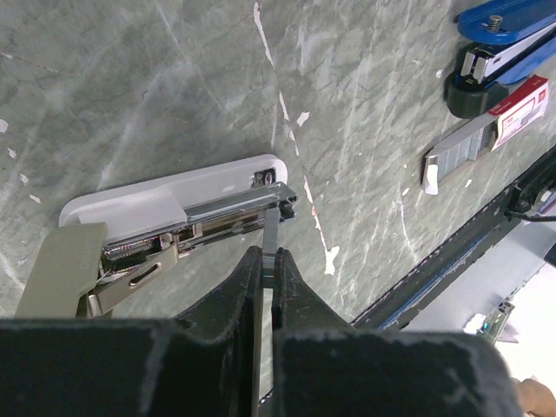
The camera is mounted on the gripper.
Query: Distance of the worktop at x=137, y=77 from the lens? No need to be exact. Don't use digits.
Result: One hundred forty millimetres.
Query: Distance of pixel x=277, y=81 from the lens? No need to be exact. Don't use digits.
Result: One hundred seventy-six millimetres.
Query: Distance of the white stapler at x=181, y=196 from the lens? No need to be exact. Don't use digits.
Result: One hundred sixty-five millimetres.
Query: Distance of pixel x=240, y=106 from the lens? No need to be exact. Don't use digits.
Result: One hundred seventy-two millimetres.
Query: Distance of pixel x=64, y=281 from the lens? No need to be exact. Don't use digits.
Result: One hundred seventeen millimetres.
